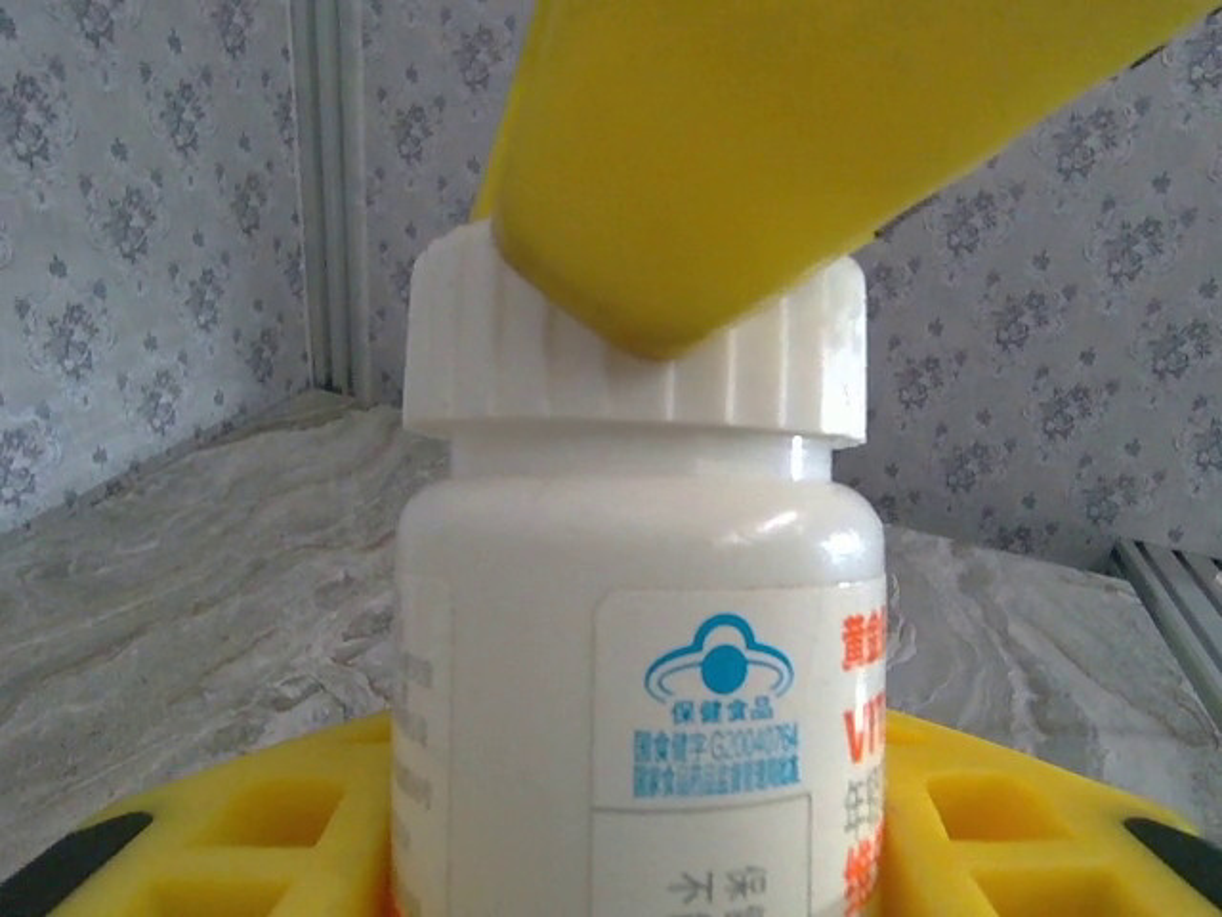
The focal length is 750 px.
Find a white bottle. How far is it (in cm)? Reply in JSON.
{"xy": [640, 631], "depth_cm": 5.2}
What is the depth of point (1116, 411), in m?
0.591
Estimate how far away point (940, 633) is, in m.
0.481
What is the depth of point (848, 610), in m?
0.059
